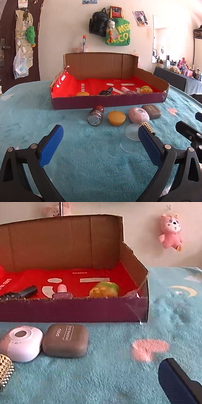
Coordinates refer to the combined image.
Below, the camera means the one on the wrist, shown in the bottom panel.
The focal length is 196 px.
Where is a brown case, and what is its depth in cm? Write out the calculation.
Position in the image: (65, 341)
Edges: (42, 339), (88, 342)
Apparent size = sqrt((88 - 42)^2 + (342 - 339)^2) = 46 px
Physical size: about 4.9 cm
Depth = focal length * physical size / apparent size = 196 * 4.9 / 46 = 20.9 cm
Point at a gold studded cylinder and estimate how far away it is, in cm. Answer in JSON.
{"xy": [3, 369], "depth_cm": 16.2}
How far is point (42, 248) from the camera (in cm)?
47.7
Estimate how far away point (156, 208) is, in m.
1.117
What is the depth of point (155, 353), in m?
0.198
